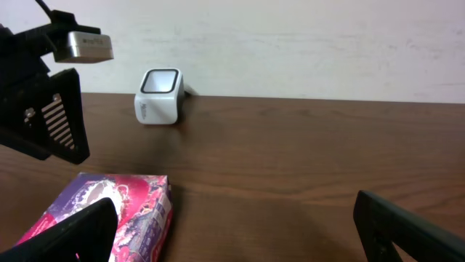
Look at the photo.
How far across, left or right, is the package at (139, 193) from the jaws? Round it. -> Left: 10 cm.
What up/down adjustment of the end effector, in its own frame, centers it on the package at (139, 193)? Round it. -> Down: 9 cm.
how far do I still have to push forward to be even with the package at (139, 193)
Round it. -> Around 13 cm.
